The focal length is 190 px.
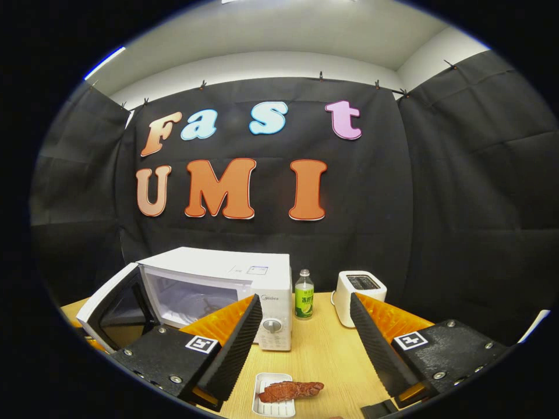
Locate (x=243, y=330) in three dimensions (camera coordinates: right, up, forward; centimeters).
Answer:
(-2.6, -8.7, 9.4)

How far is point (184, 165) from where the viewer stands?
0.865 metres

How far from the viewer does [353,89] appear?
0.832m

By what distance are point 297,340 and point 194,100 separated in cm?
140.9

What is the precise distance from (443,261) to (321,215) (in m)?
0.628

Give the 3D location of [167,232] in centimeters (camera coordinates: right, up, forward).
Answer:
(-59.9, -13.1, 85.6)

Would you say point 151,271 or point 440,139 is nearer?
point 151,271

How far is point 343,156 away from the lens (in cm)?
80.7

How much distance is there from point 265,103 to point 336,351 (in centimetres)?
119.8

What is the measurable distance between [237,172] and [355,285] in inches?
27.87

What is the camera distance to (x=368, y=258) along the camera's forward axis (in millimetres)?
770

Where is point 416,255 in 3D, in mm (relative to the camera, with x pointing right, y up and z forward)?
(673, -260, 721)

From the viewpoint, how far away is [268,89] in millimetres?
859

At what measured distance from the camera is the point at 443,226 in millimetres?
588

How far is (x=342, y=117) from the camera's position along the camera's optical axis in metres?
0.820

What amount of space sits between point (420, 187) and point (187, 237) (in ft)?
3.993

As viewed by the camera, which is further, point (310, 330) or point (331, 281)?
point (331, 281)

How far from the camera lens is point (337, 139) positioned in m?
0.815

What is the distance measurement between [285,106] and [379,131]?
0.518 m

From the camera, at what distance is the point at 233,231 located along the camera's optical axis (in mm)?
824

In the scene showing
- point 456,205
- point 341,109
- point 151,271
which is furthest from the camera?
point 341,109

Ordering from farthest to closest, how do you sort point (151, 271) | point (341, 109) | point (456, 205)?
point (341, 109) > point (456, 205) > point (151, 271)

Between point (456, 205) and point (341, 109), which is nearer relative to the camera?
point (456, 205)
